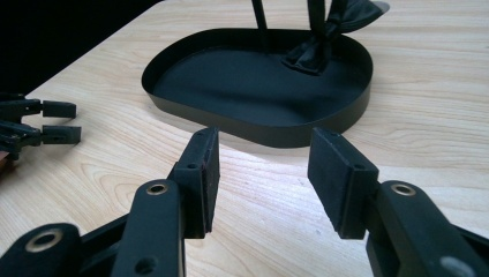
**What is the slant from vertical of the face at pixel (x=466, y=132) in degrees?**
90°

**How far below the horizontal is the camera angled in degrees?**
46°

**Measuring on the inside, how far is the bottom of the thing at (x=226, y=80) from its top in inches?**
1.1 in

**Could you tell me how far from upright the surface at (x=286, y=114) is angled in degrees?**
89°

